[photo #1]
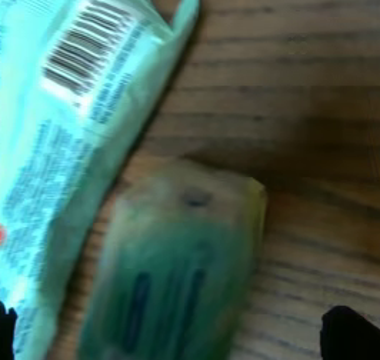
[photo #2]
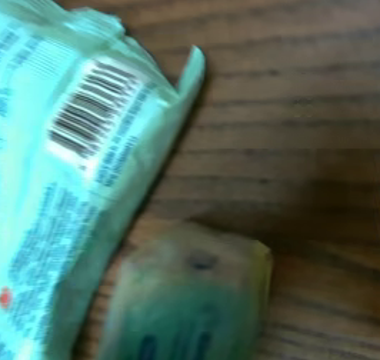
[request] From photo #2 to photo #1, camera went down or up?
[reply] down
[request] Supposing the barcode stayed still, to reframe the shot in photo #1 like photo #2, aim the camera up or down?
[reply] up
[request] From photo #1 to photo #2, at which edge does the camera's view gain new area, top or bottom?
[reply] top
